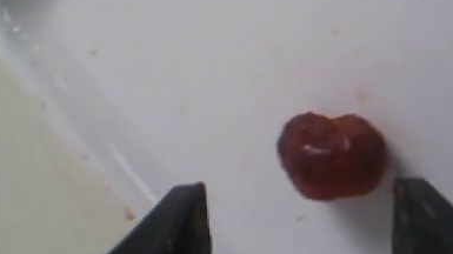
Judging by the image, how wide do you think the wrinkled reddish-brown date is? (Unit: millimeters) Answer: I'd put it at 24 mm.
What's the distance to the wrinkled reddish-brown date from the camera position? (Unit: millimeters) Answer: 125 mm or so.
